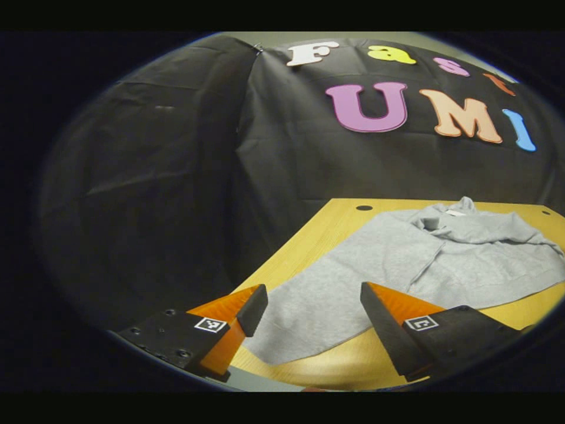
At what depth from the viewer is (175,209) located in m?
0.514

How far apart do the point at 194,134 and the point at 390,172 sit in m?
0.694

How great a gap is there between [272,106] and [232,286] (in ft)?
2.959

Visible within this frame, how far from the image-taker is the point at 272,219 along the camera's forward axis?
843mm

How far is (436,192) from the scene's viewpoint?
0.533m

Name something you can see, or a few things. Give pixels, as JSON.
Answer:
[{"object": "wooden table", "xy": [315, 235]}, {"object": "grey sweatshirt", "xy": [439, 259]}]

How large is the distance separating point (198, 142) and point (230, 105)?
0.779ft

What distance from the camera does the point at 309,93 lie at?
0.584 metres

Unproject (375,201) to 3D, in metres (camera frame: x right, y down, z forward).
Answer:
(0.335, -0.047, 0.619)

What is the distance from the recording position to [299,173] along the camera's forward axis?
28.44 inches

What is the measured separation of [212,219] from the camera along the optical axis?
66.4cm

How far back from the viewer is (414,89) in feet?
1.340

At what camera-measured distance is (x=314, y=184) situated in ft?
2.355

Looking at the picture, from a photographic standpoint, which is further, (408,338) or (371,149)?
(371,149)

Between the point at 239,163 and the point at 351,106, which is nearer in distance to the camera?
the point at 351,106

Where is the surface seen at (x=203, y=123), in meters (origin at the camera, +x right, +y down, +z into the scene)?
(-0.280, -0.331, 0.532)

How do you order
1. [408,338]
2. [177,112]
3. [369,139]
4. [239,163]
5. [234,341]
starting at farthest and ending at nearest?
[239,163] > [369,139] > [177,112] > [234,341] > [408,338]

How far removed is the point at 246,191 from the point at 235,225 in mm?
175
